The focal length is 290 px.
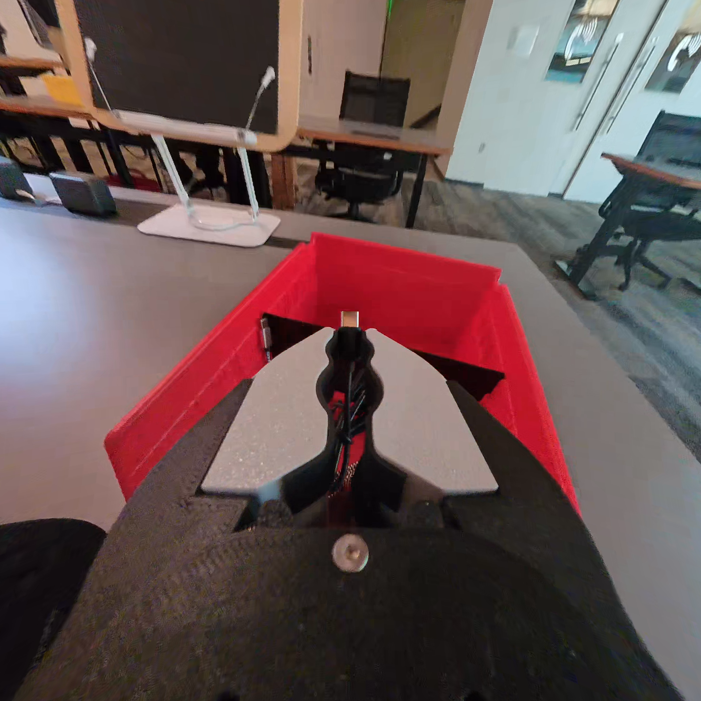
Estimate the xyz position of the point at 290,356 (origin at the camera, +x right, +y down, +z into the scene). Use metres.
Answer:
(-0.022, 0.002, 0.106)

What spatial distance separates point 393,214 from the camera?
2923 mm

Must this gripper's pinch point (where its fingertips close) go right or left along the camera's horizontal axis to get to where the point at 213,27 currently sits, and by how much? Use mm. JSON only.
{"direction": "left", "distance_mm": 184}

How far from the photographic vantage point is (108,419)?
250 millimetres

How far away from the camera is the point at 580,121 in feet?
11.785

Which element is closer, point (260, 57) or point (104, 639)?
point (104, 639)

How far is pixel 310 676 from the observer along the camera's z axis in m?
0.038

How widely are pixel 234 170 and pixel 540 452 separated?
2342mm

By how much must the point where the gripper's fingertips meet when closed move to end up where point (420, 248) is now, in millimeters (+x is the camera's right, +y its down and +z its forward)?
(141, -198, 450)

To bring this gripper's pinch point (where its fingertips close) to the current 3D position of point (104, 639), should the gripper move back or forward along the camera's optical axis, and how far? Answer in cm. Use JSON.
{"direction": "back", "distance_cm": 10.4}

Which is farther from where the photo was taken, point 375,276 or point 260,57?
point 260,57

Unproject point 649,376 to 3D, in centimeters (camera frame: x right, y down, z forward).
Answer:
(151.2, 13.2, 148.7)

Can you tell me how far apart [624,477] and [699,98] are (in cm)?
569.5

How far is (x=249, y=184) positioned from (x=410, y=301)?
15.52 inches

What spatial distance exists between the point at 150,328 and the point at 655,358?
7.460 ft

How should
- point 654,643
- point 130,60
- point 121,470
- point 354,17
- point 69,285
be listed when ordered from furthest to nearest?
point 354,17 > point 130,60 > point 69,285 > point 654,643 > point 121,470

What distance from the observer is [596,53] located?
10.609 ft

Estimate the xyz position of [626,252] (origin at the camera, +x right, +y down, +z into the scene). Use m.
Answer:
(2.088, -0.739, 2.226)

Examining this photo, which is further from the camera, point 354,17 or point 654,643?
point 354,17

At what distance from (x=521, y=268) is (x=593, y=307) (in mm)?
1885

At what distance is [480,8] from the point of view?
136.32 inches

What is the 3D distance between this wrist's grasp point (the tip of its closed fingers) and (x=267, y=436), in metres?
0.078

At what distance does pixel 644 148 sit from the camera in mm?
2016

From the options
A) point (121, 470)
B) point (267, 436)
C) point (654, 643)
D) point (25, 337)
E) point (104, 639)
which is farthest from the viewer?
point (25, 337)

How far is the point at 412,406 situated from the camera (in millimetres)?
85

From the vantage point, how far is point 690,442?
1.202 meters

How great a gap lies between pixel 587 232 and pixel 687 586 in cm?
397.7
